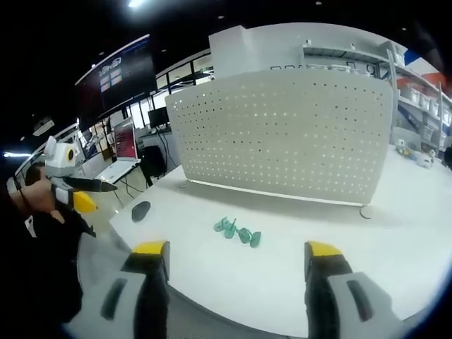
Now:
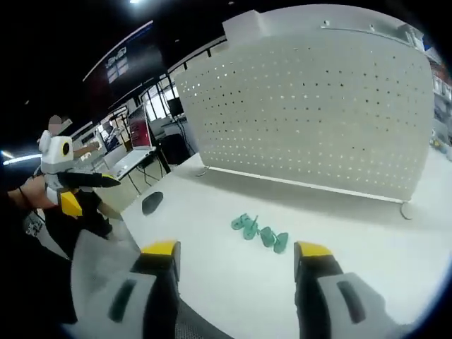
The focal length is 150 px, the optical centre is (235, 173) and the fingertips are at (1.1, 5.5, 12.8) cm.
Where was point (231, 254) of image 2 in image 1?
[215, 250]
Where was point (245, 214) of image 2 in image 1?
[225, 218]
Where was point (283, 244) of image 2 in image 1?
[257, 240]
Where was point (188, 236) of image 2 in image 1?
[176, 238]
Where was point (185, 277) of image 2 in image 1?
[174, 273]
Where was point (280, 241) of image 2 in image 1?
[254, 238]
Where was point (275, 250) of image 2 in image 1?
[251, 245]
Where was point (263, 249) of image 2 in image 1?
[241, 245]
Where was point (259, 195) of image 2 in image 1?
[236, 203]
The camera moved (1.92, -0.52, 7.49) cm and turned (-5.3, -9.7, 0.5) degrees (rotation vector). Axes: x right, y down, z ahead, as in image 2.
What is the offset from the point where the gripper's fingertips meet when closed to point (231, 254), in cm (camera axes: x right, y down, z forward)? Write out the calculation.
In image 1: (215, 250)
Lens distortion: small
Without the rotation = (215, 250) rotated by (5.3, 9.7, -0.5) degrees = (241, 233)
Parallax in y = 233 - 254 = -21 px
Pixels from centre = 233 - 173 = 60 px
Depth = (focal length · move down - pixels from centre · move ahead) / parallax = (150 · (-0.52) - 60 · 7.49) / (-21) = (-78 - 449.4) / (-21) = -527.4 / (-21) = 25.1 cm
Right of the camera ≈ -0.7 cm
Down from the camera ≈ 15.3 cm
From the fingertips = (right, down, depth) - fingertips = (-0.7, 15.3, 25.1) - (1.1, 5.5, 12.8) = (-1.8, 9.8, 12.3) cm
Between the fingers? no
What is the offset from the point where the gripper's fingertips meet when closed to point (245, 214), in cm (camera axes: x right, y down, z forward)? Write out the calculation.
In image 1: (225, 218)
Lens distortion: too large to triangulate
Estimated depth ≈ 34.0 cm
Right of the camera ≈ 2.5 cm
Down from the camera ≈ 9.7 cm
From the fingertips = (right, down, depth) - fingertips = (2.5, 9.7, 34.0) - (1.1, 5.5, 12.8) = (1.4, 4.2, 21.2) cm
Between the fingers? no
